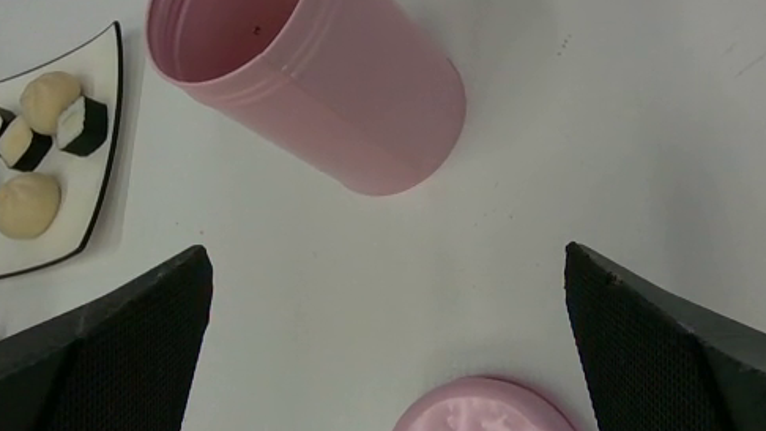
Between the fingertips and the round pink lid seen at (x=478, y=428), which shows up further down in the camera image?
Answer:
The round pink lid seen at (x=478, y=428) is further down in the camera image.
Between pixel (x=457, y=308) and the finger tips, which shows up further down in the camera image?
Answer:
In the camera image, pixel (x=457, y=308) appears further down.
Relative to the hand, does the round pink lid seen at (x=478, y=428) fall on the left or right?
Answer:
Easy: right.
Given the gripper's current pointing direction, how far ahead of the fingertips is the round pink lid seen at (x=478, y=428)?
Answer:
0.014 metres ahead.
